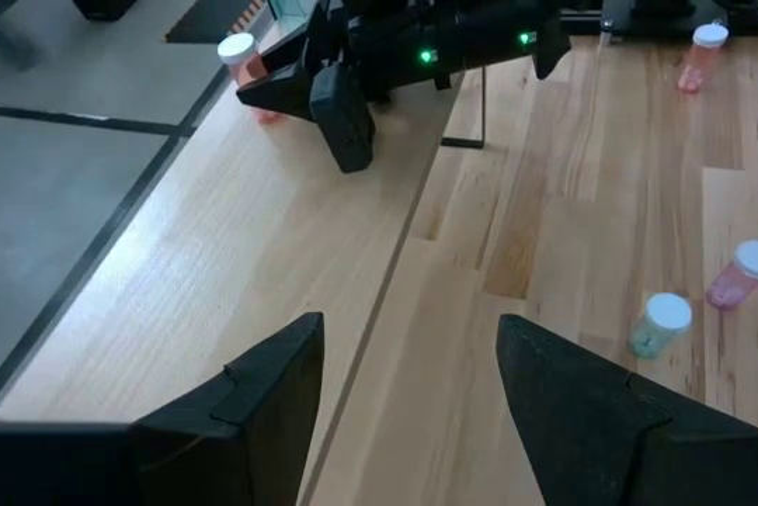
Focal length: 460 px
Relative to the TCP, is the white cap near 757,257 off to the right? yes
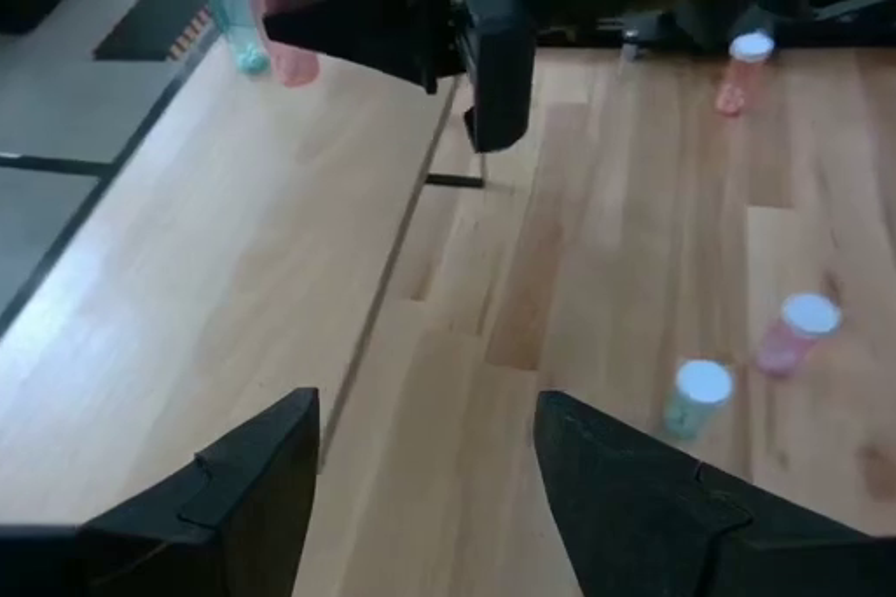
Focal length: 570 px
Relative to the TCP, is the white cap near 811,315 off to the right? yes
